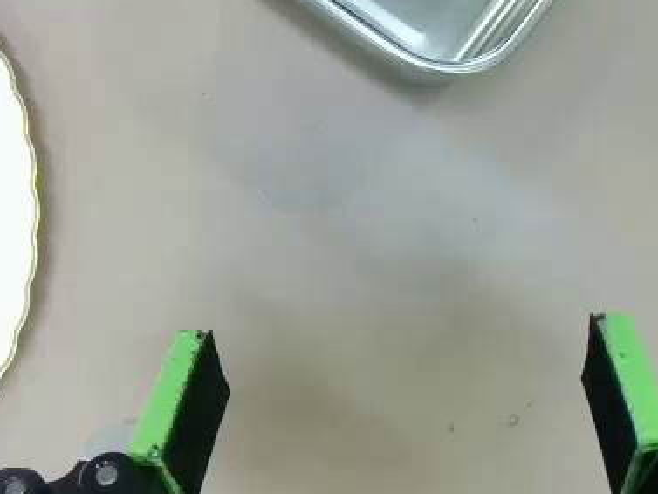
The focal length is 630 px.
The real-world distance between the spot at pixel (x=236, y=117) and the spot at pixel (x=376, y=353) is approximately 105 mm.
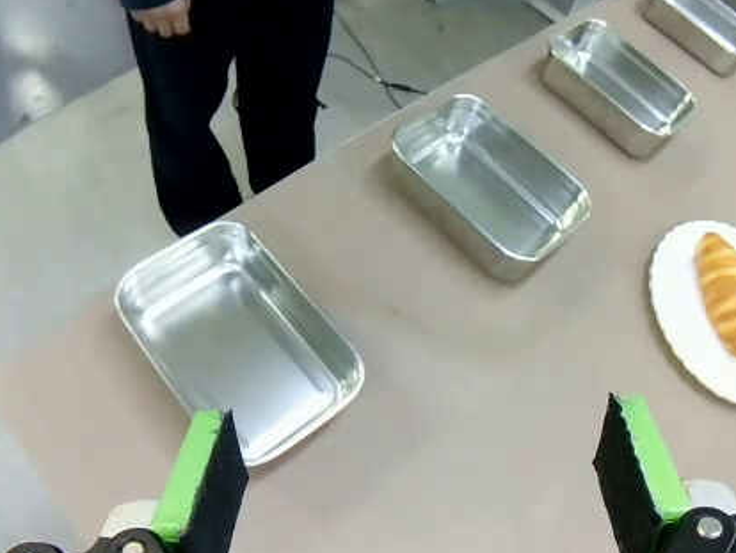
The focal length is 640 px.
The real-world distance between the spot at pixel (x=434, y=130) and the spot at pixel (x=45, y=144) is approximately 1466 mm.
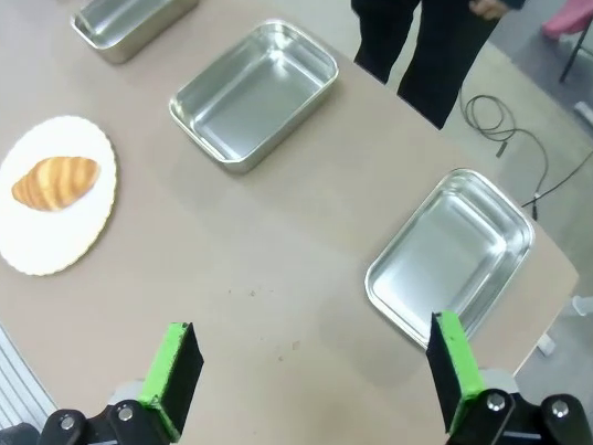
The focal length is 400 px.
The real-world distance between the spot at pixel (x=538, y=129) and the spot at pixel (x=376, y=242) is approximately 1440 mm.
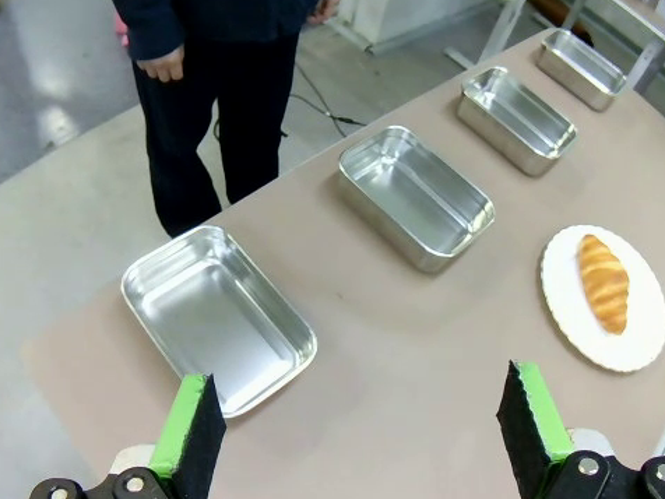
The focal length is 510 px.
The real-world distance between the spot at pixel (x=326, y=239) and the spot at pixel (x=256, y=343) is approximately 156 mm.
